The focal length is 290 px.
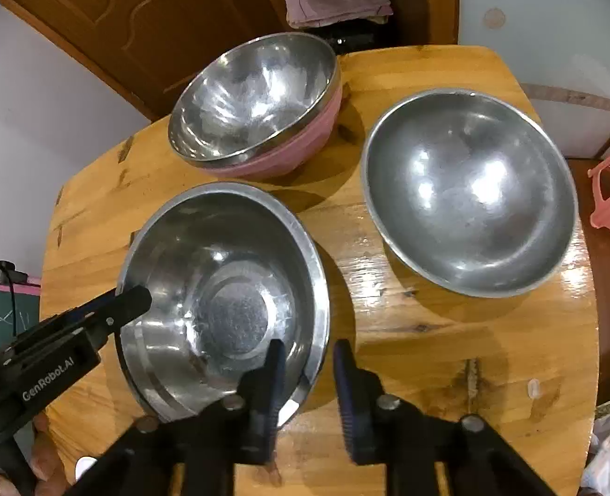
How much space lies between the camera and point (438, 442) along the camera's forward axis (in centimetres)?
6.0

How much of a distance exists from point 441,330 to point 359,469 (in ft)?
0.33

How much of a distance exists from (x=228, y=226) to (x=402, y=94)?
0.17m

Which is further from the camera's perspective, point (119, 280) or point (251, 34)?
point (251, 34)

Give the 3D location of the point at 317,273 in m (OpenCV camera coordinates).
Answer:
(0.005, 0.011, 0.125)

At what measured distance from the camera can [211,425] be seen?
2.56 inches

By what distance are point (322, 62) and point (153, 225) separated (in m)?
0.15

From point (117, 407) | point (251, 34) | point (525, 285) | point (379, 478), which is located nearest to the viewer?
point (525, 285)

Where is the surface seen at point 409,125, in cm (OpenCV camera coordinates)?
(5.3, -6.3, 13.0)

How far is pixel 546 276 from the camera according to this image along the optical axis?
3.41 inches

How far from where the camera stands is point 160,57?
3.078 feet

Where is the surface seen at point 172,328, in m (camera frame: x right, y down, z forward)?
(-0.094, 0.055, 0.181)

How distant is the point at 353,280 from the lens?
6.66 inches

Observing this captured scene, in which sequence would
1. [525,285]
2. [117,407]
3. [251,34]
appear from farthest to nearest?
[251,34], [117,407], [525,285]

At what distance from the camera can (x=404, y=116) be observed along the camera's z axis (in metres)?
0.13

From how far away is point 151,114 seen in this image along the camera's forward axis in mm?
1260

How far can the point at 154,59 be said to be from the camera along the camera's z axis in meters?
0.94

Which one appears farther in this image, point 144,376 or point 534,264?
point 144,376

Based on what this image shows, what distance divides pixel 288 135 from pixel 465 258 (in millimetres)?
105

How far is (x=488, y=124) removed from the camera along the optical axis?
0.12m

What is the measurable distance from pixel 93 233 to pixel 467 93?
15.11 inches

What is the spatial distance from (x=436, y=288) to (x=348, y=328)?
0.06m
